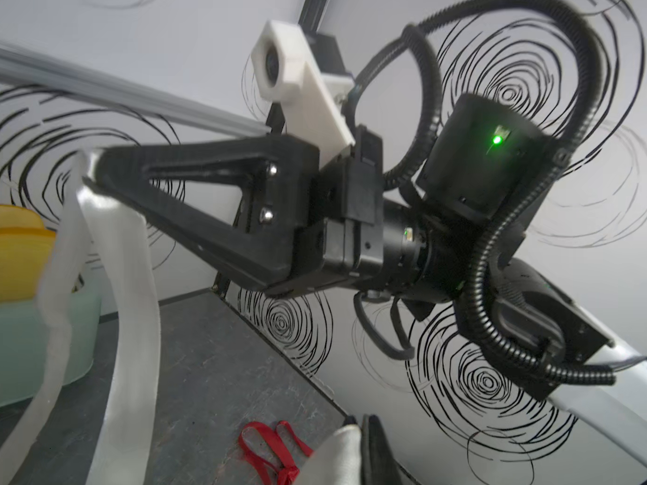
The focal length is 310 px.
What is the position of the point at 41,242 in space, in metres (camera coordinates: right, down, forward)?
(-0.356, 0.001, 0.448)

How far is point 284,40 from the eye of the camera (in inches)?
6.89

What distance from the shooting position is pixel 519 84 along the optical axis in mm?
496

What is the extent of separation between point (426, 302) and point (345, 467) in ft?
0.544

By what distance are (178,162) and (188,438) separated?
54.0 cm

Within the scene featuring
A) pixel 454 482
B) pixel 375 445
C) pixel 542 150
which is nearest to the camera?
pixel 375 445

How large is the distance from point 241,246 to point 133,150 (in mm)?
54

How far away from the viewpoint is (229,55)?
629 millimetres

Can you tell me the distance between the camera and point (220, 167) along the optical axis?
0.484 feet

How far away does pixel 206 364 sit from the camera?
671 millimetres

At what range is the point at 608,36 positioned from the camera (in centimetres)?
42.7

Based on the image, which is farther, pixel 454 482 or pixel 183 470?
pixel 454 482

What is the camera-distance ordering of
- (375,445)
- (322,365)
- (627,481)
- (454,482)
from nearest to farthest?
1. (375,445)
2. (627,481)
3. (454,482)
4. (322,365)

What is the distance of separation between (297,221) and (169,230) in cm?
5.1

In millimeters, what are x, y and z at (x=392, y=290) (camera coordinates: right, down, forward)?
(42, 27, 181)

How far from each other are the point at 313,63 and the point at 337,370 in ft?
2.263

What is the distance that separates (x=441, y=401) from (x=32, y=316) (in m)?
0.669

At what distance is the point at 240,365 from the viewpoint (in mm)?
699

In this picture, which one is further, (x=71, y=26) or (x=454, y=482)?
(x=454, y=482)

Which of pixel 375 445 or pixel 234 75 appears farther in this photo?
pixel 234 75

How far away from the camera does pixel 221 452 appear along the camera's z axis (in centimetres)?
53.3

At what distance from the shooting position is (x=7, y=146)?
0.481 meters

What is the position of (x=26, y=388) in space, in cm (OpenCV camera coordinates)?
(-40.9, 19.2, 48.7)
